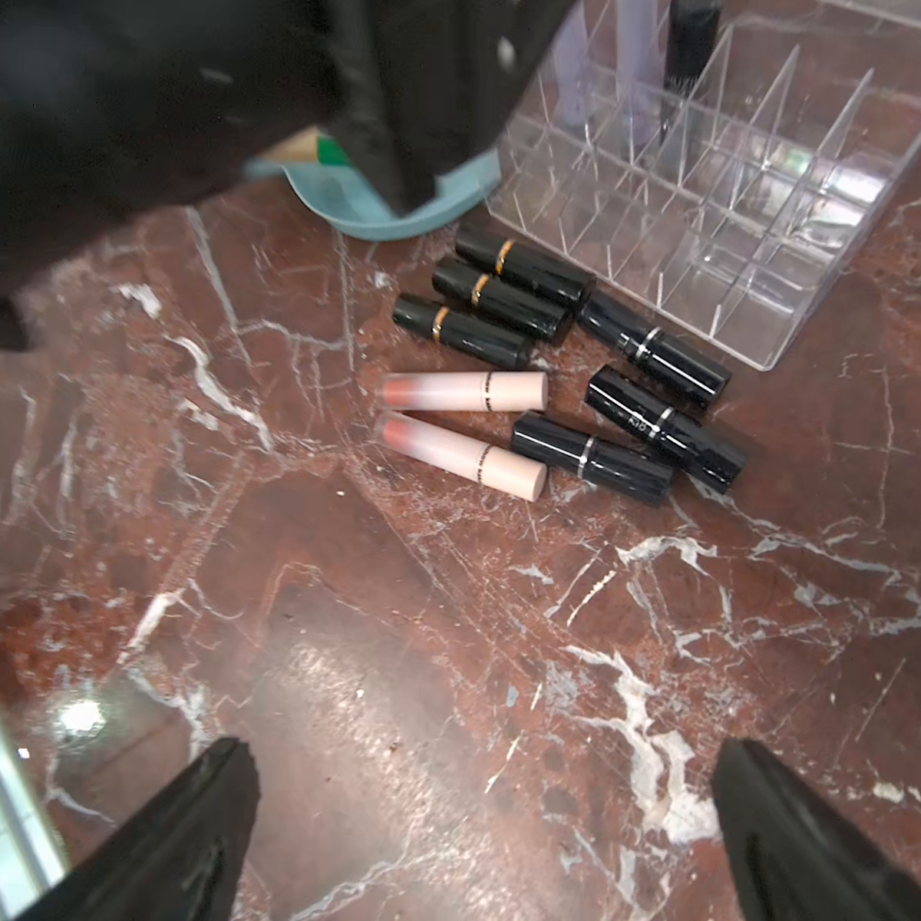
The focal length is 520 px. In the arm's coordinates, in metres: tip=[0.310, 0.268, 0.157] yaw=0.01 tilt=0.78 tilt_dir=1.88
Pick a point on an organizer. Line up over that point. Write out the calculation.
Organizer: at (711, 196)
Going straight down, the gripper lands at: (576, 678)
Error right in the picture ≈ 0.079 m
Error up in the picture ≈ 0.219 m
Picture right, in the arm's axes = (cos(yaw), sin(yaw)) = (cos(0.01), sin(0.01)) = (1.000, 0.010)
Picture up, in the arm's axes = (-sin(yaw), cos(yaw)) = (-0.010, 1.000)
Move = error right × picture right + error up × picture up = 0.079 × (1.000, 0.010) + 0.219 × (-0.010, 1.000) = (0.077, 0.220) m
Target = tip + move = (0.310, 0.268) + (0.077, 0.220) = (0.387, 0.488) m
Length of the move = √(0.077² + 0.220²) = 0.233 m
Lined up already (within 0.02 m)? 0.233 ≥ 0.02, so no
